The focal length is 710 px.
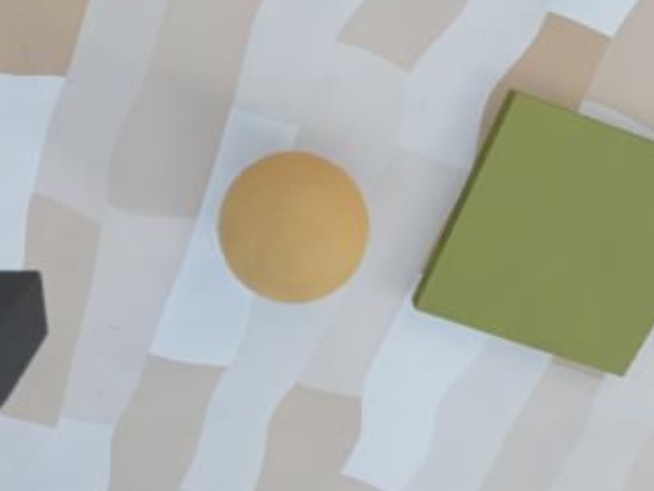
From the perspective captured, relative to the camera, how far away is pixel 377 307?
1.028ft

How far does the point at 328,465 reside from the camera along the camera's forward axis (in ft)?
1.135

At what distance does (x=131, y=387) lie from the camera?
32.2cm

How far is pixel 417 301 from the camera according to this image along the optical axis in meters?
0.304

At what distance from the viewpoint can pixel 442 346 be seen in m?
0.323

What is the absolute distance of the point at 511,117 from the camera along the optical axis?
27.3 cm

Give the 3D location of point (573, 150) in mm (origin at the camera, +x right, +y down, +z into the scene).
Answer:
(95, -38, 280)

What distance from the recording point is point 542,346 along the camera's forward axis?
316 millimetres

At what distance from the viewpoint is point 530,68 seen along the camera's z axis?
27.5 centimetres
